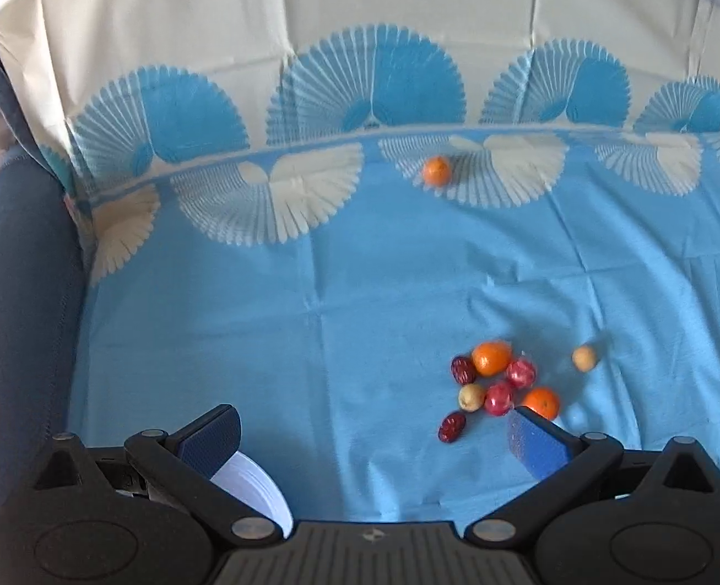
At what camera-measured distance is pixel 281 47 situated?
43.1cm

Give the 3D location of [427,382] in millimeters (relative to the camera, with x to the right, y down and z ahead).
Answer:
(68, 90, 403)

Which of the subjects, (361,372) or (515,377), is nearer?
(515,377)

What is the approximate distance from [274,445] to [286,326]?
130 mm

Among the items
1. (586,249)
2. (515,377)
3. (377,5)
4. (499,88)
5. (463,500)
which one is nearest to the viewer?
(463,500)

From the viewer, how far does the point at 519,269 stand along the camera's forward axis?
0.45 m

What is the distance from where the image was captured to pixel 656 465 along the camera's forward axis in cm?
6.8

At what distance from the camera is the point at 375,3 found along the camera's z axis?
403 mm

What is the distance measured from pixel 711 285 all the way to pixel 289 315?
1.856 feet

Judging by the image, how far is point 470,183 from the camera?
1.693 ft

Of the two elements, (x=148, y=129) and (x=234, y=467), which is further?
(x=148, y=129)

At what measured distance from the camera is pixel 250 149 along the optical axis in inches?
20.97

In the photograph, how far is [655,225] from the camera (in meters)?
0.46

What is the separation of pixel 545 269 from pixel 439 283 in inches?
5.12

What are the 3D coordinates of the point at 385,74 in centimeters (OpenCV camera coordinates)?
(3.0, -28.4, 47.8)

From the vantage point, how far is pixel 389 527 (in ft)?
0.20

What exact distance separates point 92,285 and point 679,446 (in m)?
0.63

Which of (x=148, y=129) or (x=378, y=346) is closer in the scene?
(x=378, y=346)

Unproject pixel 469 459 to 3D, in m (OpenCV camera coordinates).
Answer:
(0.104, 0.160, 0.359)

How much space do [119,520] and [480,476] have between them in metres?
0.36

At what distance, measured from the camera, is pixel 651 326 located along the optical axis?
0.40m

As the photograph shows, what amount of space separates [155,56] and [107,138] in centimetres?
13.5

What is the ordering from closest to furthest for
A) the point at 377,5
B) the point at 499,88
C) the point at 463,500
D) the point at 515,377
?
the point at 463,500, the point at 515,377, the point at 377,5, the point at 499,88
